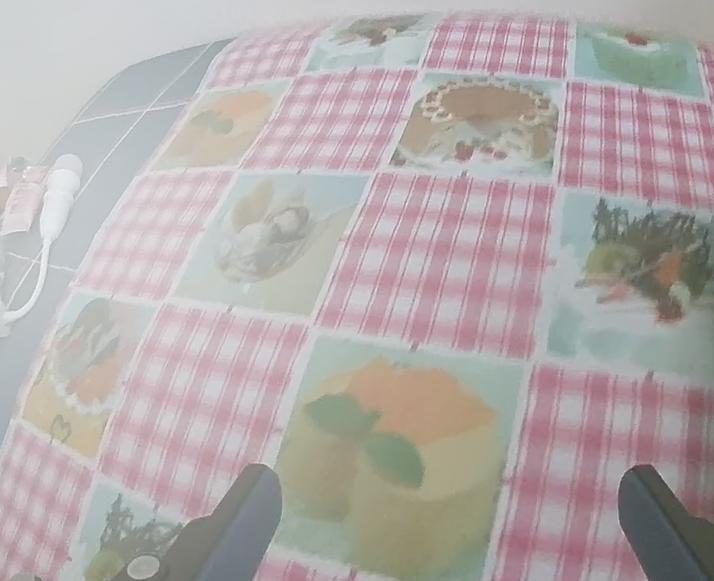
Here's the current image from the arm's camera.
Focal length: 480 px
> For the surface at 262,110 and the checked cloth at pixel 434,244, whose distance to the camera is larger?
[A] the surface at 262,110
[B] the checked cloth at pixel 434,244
A
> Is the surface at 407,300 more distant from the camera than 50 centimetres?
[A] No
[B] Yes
A
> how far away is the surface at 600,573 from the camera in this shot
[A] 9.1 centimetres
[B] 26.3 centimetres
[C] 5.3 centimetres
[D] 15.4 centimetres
D
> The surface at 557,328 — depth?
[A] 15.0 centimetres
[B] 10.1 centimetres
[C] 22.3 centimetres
C
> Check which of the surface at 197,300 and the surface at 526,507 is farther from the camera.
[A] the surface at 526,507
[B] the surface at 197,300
B
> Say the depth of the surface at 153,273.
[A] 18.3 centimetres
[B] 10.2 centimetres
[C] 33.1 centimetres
C
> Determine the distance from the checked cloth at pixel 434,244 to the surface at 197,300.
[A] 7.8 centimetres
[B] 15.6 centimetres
B
